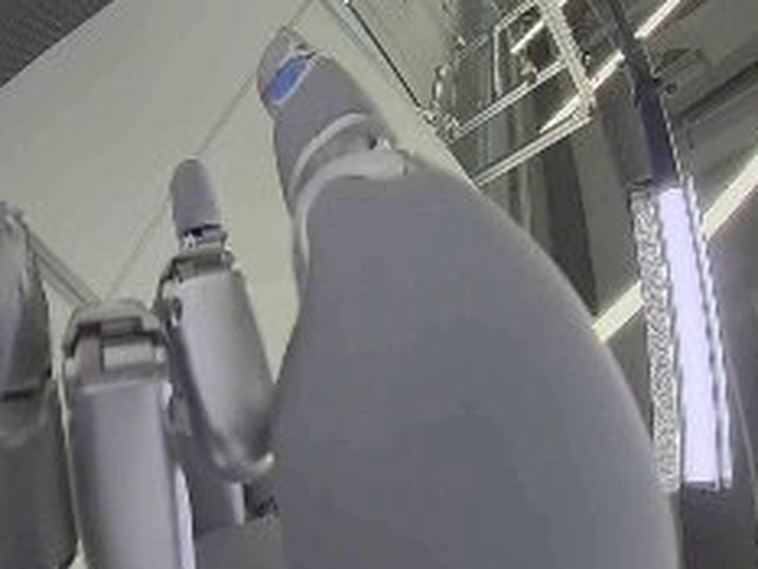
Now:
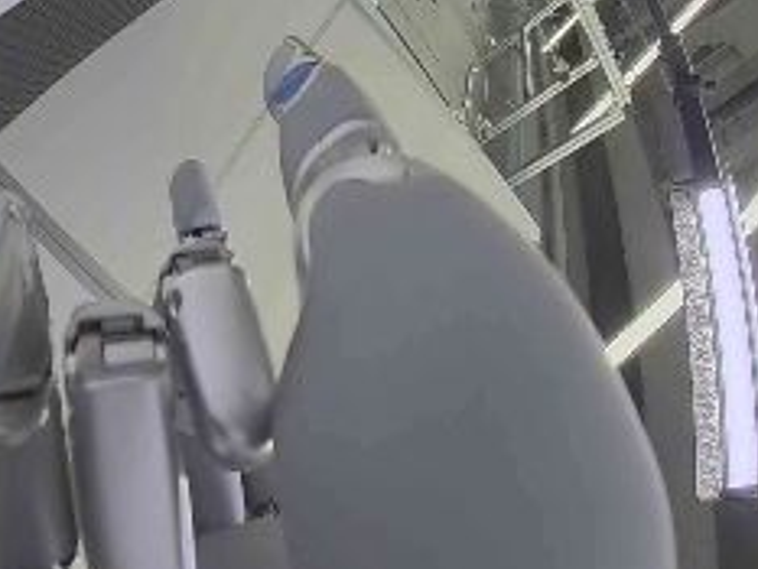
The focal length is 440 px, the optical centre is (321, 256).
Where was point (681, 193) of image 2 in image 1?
[641, 194]
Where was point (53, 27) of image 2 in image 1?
[9, 22]
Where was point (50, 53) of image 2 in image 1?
[7, 48]
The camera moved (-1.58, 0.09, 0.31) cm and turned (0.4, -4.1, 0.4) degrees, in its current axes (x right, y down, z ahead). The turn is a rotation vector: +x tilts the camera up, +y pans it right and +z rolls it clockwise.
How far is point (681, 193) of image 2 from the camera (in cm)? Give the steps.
Match in image 1: (641, 194)
Lens distortion: too large to triangulate
Depth by eye ≈ 54.6 cm
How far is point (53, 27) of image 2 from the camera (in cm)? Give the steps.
Match in image 1: (9, 22)
Lens distortion: too large to triangulate
Depth by eye ≈ 30.8 cm
